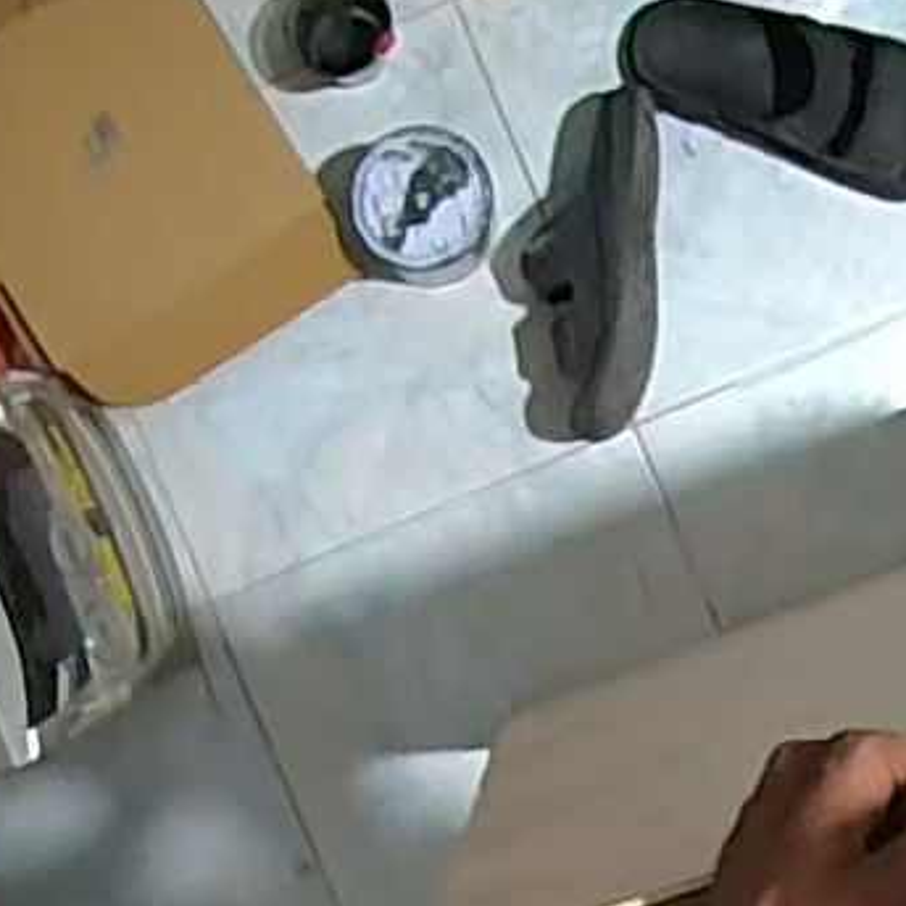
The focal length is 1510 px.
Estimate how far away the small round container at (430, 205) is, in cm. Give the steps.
Endpoints: (422, 124), (422, 286)
Real size: about 13.2 cm
Size in the image = 286 - 124 = 162 px
Depth = focal length * real size / size in the image = 1510 * 13.2 / 162 = 123.0 cm
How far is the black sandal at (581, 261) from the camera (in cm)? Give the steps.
Endpoints: (590, 97), (587, 441)
Real size: about 28.0 cm
Size in the image = sqrt((590 - 587)^2 + (441 - 97)^2) = 344 px
Depth = focal length * real size / size in the image = 1510 * 28.0 / 344 = 122.9 cm
